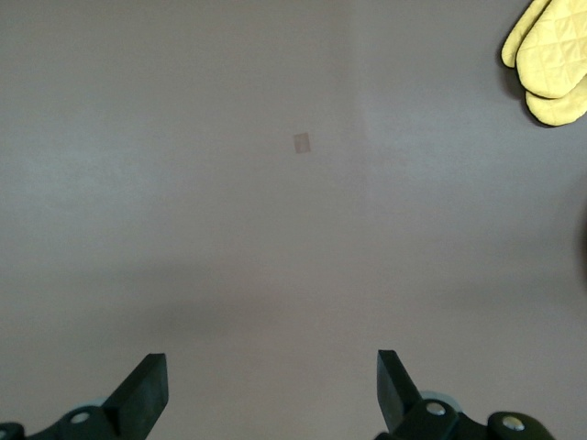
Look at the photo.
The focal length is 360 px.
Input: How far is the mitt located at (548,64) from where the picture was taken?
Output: About 20.0 inches.
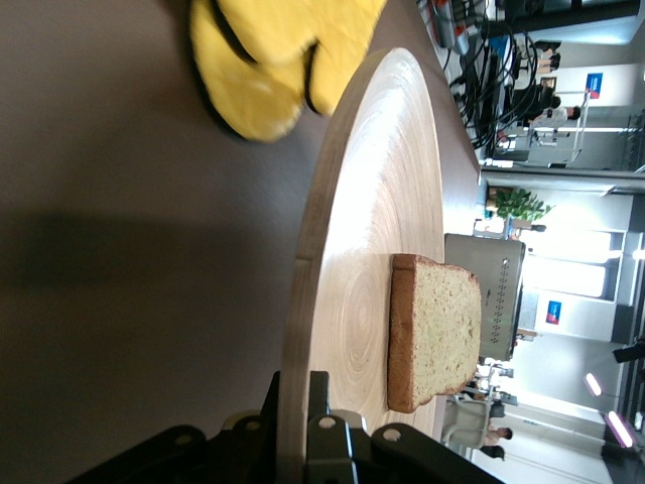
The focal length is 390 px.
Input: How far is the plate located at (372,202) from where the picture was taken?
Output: About 9.4 inches.
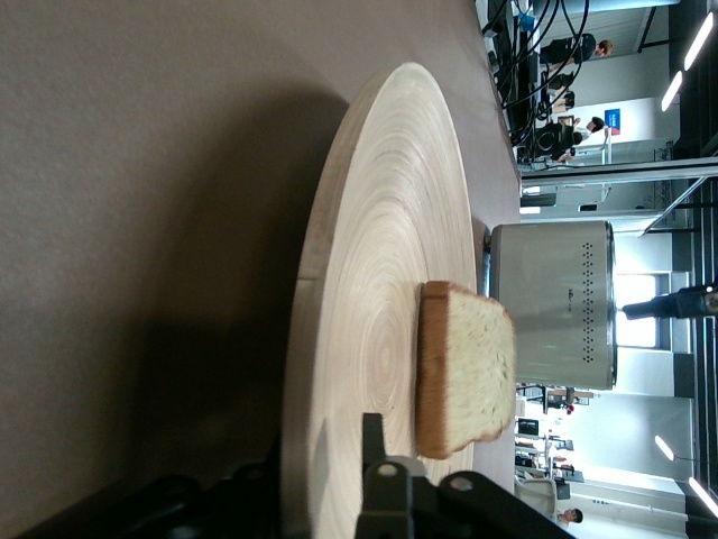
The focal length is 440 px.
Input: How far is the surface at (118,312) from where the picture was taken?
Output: About 4.4 inches.
